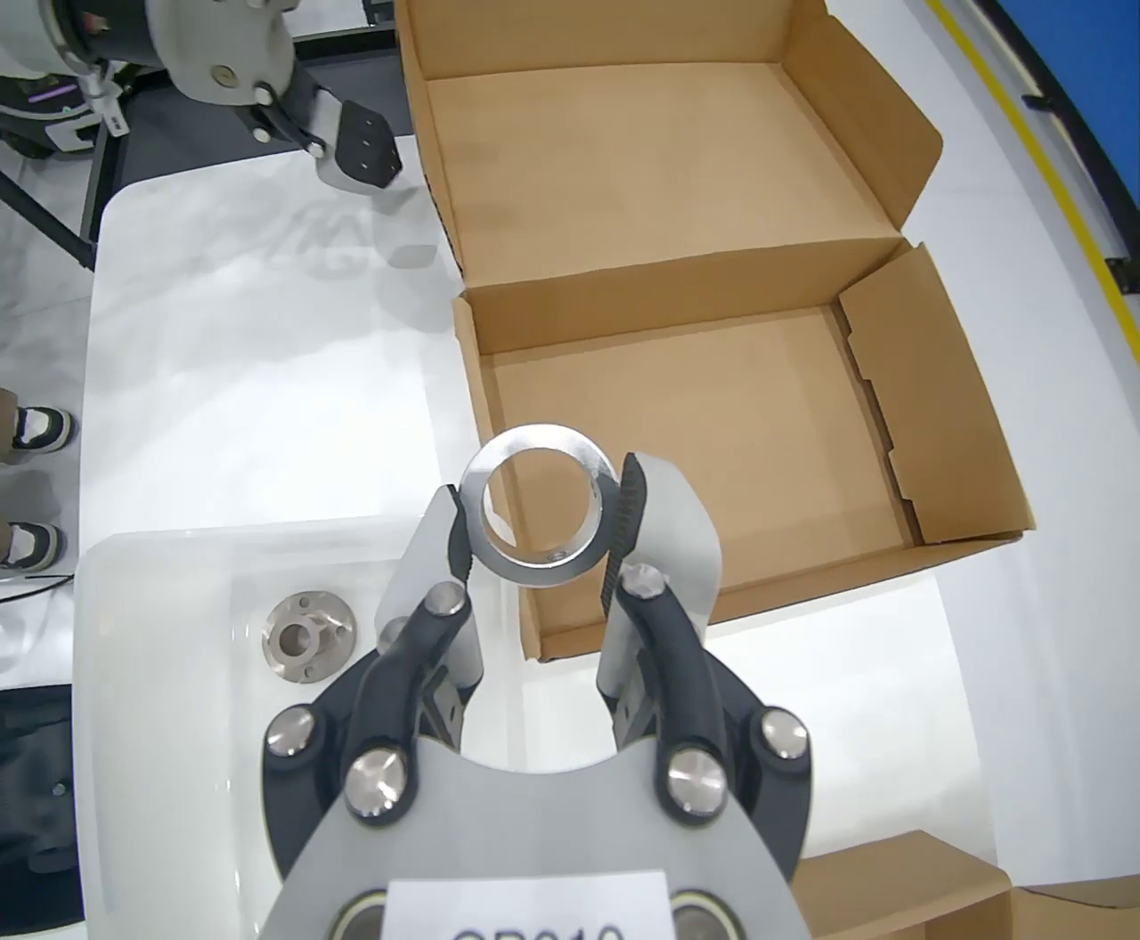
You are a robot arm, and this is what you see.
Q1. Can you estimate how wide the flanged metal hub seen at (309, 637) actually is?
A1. 5.5 cm

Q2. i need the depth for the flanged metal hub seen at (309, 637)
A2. 26.0 cm

